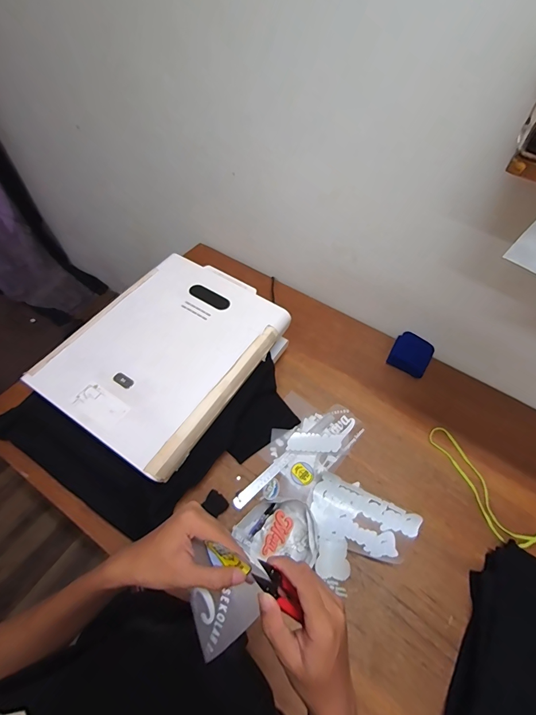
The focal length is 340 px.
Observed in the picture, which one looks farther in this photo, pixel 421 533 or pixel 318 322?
pixel 318 322

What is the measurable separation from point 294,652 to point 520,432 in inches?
33.48

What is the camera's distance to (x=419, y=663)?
638mm

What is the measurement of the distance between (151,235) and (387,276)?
130.0 cm

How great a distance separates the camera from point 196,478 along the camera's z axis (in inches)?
30.22

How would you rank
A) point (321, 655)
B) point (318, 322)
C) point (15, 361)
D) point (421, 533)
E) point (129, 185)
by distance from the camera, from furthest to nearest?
point (129, 185)
point (15, 361)
point (318, 322)
point (421, 533)
point (321, 655)

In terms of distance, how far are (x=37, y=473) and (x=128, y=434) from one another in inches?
11.94

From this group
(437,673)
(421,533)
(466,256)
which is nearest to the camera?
(437,673)

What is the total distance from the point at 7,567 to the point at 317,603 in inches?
61.50

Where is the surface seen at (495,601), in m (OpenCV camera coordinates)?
(0.447, 0.479, 0.661)

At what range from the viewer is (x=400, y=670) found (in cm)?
63.0

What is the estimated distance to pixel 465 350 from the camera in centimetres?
102.2

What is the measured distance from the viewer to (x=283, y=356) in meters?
0.994

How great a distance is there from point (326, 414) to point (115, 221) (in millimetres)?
1589

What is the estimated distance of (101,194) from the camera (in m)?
1.747

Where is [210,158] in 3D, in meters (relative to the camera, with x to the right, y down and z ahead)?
(-0.265, -0.915, 1.545)

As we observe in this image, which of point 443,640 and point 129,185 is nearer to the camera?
point 443,640

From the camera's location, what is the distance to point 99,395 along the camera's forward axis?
2.349ft

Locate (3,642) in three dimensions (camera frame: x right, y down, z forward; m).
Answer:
(-0.260, 0.280, 0.331)

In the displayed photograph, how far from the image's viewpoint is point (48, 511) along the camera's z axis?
4.581 ft

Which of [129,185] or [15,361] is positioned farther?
[129,185]

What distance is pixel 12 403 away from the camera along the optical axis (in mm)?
818

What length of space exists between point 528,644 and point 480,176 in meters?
0.995
